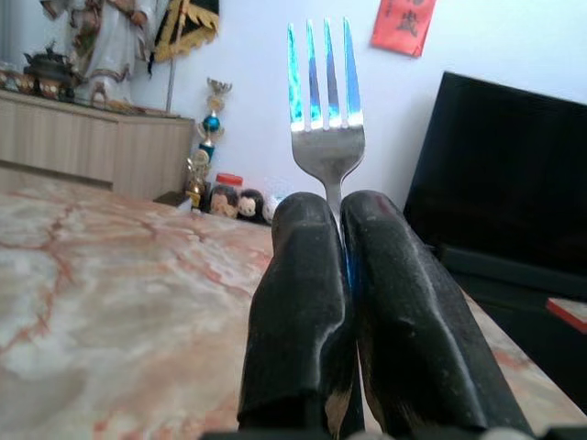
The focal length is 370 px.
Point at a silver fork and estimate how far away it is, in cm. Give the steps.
Pixel: (328, 151)
Endpoints: (290, 125), (363, 120)
Apparent size = √((363 − 290)² + (125 − 120)²) = 73 px
True size ≈ 2.3 cm
Depth = focal length × true size / apparent size = 370 × 2.3 / 73 = 11.7 cm
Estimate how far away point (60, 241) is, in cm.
53.1
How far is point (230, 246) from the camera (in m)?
0.666
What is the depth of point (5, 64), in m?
0.999
